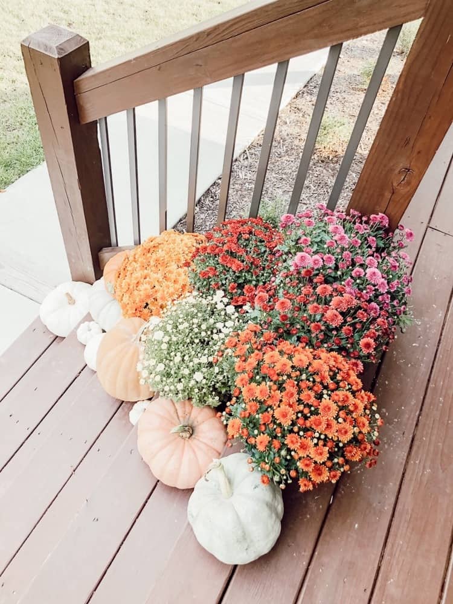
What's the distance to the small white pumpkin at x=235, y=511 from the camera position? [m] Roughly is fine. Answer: approximately 1.49 m
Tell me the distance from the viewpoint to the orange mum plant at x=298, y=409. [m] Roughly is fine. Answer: approximately 1.46 m
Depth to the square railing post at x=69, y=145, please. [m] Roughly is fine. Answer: approximately 1.87 m
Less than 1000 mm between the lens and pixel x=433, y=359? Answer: no
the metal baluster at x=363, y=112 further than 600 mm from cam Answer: yes
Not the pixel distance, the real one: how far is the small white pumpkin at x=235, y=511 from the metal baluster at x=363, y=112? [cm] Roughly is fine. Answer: approximately 102 cm
